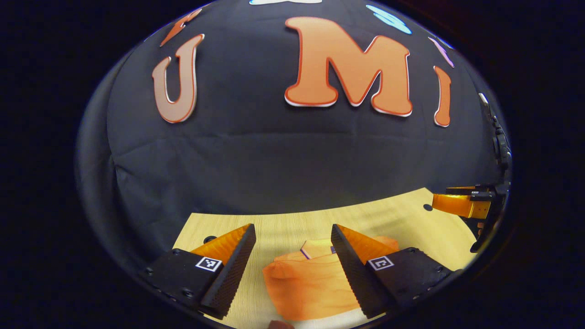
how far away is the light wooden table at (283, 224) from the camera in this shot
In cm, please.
45.1
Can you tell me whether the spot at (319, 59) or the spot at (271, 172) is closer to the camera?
spot at (319, 59)
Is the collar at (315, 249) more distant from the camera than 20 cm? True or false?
true
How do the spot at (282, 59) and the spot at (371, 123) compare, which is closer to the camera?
spot at (282, 59)
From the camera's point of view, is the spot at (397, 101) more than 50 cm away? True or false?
false
